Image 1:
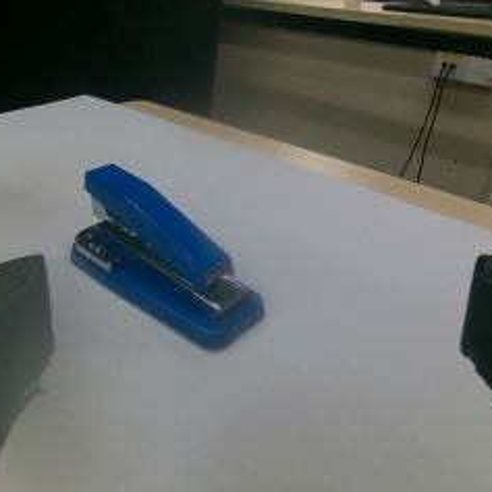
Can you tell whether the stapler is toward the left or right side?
left
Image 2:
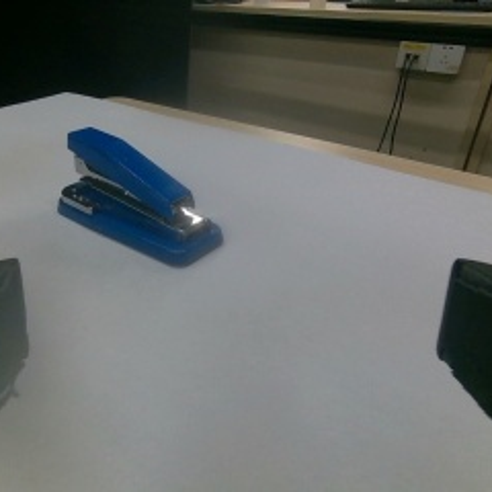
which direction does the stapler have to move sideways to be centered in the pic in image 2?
right
